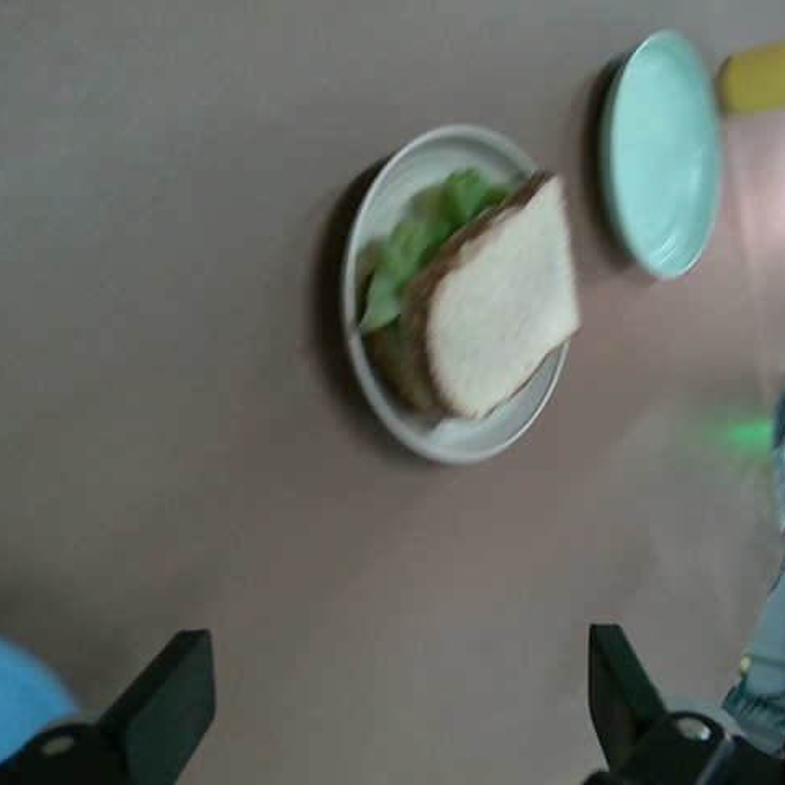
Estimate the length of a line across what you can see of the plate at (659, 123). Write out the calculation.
Actual size ≈ 20.7 cm
Opposite edges: (660, 33), (660, 277)
Apparent size = 277 - 33 = 244 px
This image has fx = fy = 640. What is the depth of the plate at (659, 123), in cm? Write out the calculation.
Depth = focal length × actual size / apparent size = 640 × 20.7 / 244 = 54.3 cm
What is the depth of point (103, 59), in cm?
26.0
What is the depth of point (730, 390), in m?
0.783
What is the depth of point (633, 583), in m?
0.637
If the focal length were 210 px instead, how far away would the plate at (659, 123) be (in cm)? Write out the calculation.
Depth = focal length × actual size / apparent size = 210 × 20.7 / 244 = 17.8 cm
